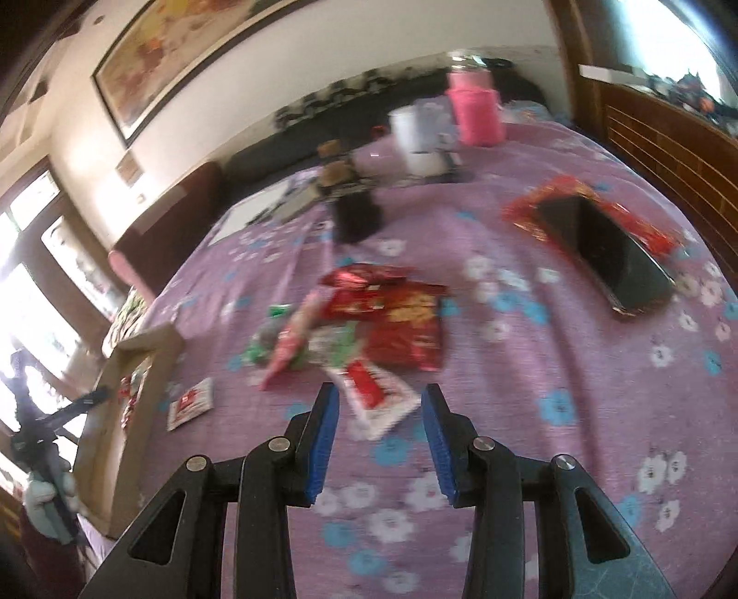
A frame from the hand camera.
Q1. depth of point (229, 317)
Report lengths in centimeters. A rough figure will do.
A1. 32 centimeters

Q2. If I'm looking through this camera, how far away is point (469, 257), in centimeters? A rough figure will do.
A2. 23 centimeters

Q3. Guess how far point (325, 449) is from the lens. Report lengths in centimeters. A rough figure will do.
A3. 8 centimeters

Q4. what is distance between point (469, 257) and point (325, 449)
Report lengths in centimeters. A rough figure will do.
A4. 20 centimeters

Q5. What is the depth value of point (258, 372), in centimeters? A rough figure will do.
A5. 24 centimeters

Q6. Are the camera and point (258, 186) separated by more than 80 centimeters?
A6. yes

